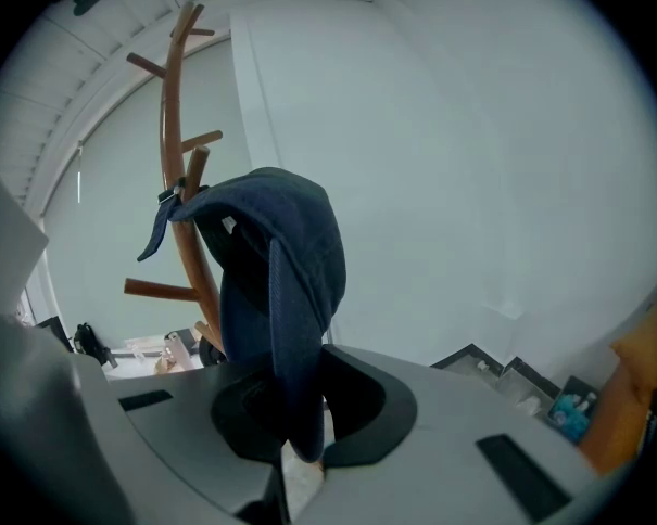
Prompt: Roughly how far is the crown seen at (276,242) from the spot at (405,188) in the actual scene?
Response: distance from the crown seen at (276,242) to the spot at (405,188) is roughly 647 millimeters

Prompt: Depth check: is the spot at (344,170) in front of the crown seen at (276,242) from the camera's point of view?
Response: No

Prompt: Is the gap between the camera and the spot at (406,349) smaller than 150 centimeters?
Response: Yes

